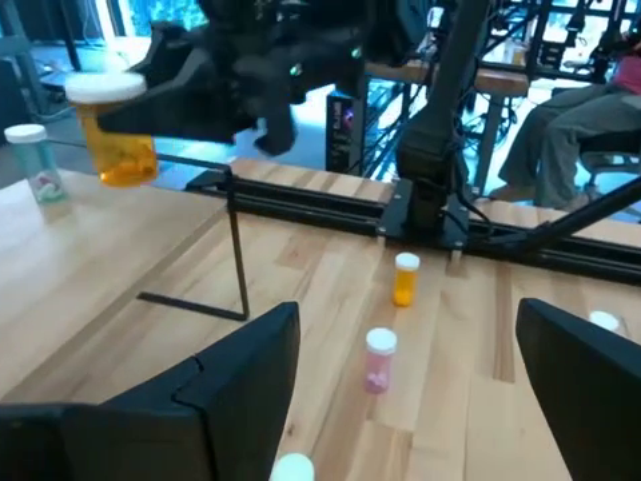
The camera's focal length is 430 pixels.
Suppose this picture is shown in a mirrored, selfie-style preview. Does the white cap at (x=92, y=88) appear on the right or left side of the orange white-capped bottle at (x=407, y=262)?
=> Right.
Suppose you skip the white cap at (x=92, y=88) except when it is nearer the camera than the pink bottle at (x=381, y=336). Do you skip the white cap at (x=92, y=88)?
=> No.
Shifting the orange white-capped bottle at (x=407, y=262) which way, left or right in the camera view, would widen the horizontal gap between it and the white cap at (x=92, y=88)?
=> Right.
